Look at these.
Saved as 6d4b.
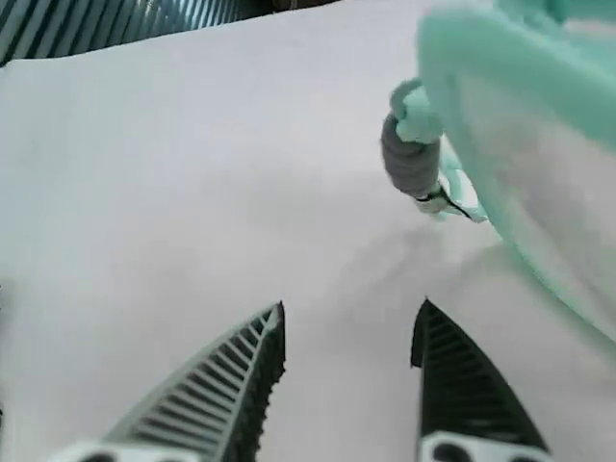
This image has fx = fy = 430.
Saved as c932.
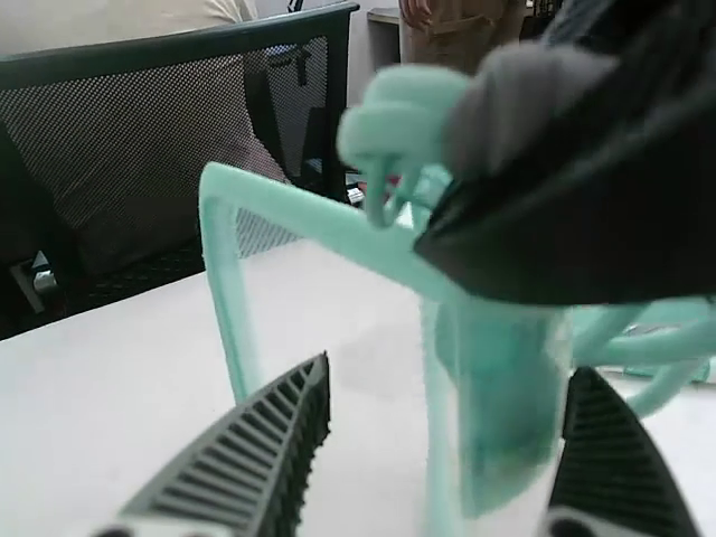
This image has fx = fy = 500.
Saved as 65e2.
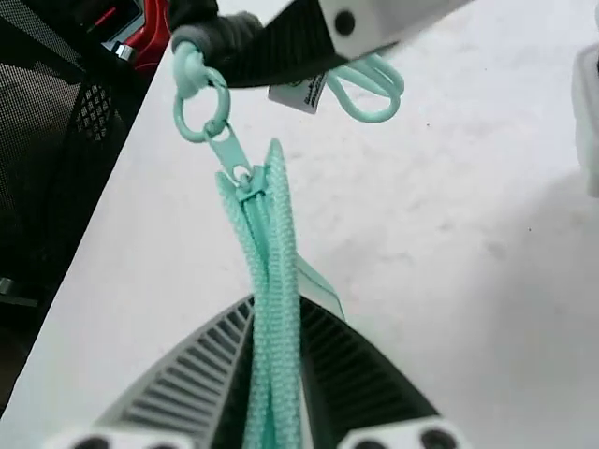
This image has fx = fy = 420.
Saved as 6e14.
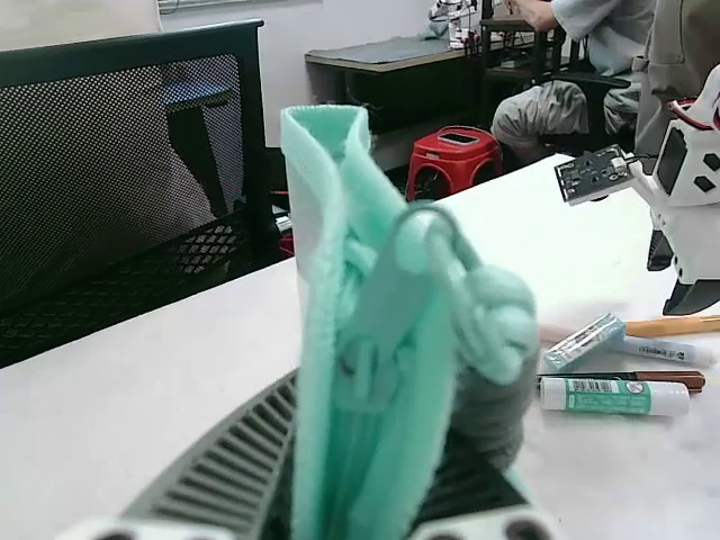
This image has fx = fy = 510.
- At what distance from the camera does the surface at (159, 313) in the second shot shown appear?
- 0.458 m or so.
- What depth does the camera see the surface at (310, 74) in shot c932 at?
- I'd estimate 0.701 m.
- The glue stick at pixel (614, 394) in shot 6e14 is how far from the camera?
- It's 0.292 m away.
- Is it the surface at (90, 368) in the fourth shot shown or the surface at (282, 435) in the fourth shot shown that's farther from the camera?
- I'd go with the surface at (90, 368) in the fourth shot shown.
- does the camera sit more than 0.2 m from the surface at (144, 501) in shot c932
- No
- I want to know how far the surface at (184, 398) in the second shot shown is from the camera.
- Depth: 0.365 m.
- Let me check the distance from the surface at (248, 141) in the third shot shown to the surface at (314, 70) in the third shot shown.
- The distance is about 0.306 m.
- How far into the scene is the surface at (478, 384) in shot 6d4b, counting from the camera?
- 0.093 m.
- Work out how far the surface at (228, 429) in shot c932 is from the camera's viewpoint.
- Its depth is about 0.096 m.
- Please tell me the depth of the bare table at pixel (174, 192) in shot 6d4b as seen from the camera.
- Maybe 0.319 m.
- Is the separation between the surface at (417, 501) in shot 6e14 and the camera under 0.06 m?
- No
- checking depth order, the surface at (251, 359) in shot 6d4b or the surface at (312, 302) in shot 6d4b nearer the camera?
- The surface at (251, 359) in shot 6d4b is nearer the lens.
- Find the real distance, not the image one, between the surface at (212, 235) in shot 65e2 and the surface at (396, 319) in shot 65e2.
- roughly 0.201 m
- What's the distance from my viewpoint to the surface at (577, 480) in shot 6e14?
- Estimated at 0.260 m.
